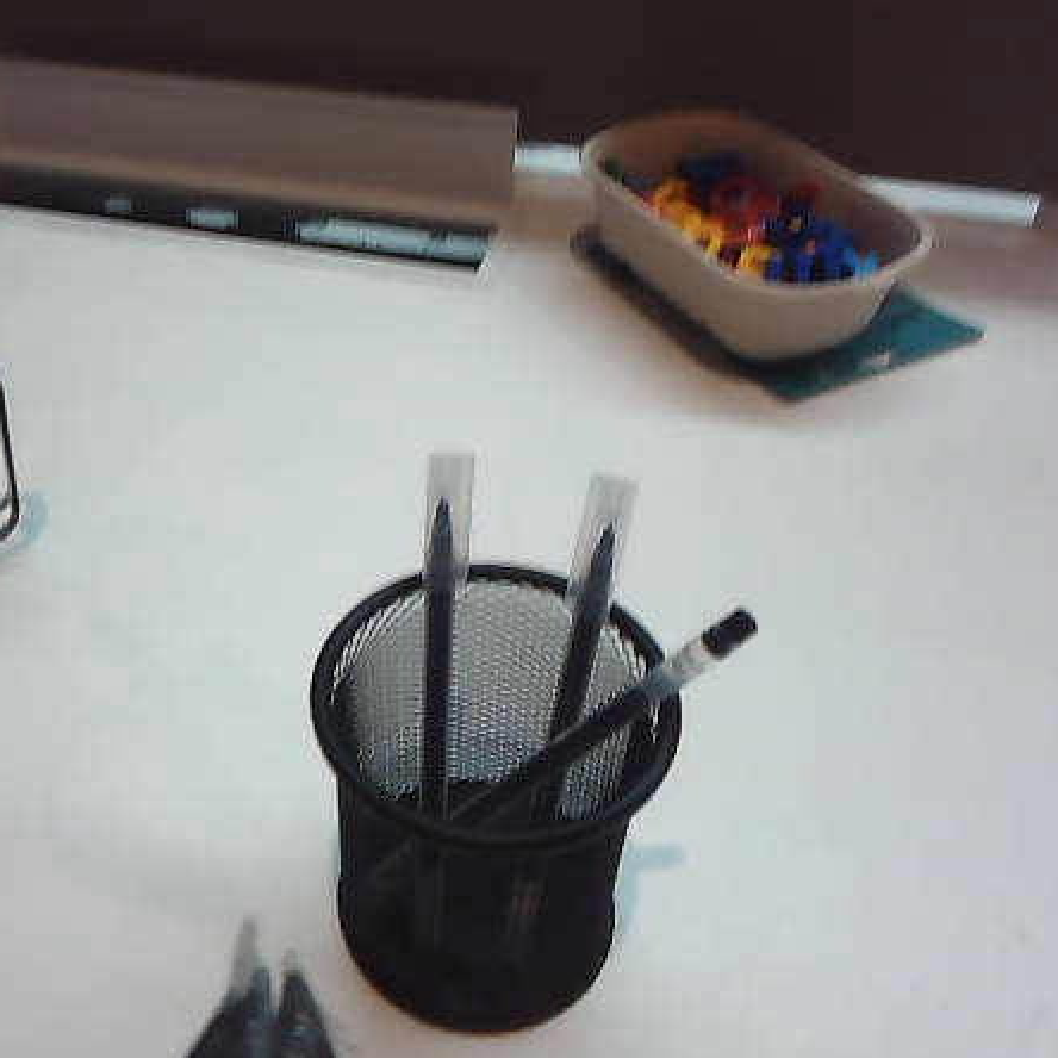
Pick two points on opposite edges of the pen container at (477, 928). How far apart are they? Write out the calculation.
True span ≈ 12.7 cm
Edge pixels: (477, 565), (537, 1021)
Span in the image = √((537 - 477)² + (1021 - 565)²) = 460 px
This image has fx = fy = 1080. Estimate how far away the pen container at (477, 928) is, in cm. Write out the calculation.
Depth = focal length × true span / span in the image = 1080 × 12.7 / 460 = 29.8 cm
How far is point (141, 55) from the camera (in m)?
0.736
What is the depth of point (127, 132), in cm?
73.3
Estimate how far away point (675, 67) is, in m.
0.636
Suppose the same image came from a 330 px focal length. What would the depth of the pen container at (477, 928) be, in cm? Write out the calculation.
Depth = focal length × true span / span in the image = 330 × 12.7 / 460 = 9.1 cm
